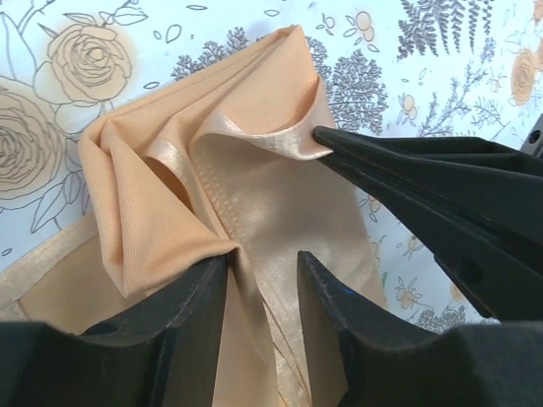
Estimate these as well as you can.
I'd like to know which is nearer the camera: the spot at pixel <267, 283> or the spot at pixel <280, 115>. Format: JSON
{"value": "spot at pixel <280, 115>"}
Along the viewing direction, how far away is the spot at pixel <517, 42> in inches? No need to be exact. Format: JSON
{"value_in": 12}
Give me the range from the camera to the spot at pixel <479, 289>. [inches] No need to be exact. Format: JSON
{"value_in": 5}
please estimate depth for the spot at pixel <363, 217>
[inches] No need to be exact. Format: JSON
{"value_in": 8}
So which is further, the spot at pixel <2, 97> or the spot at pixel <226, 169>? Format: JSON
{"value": "spot at pixel <226, 169>"}
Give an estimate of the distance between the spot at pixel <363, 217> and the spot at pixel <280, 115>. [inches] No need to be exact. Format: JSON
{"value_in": 3}
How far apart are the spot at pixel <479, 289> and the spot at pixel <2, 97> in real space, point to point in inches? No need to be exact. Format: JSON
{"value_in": 6}
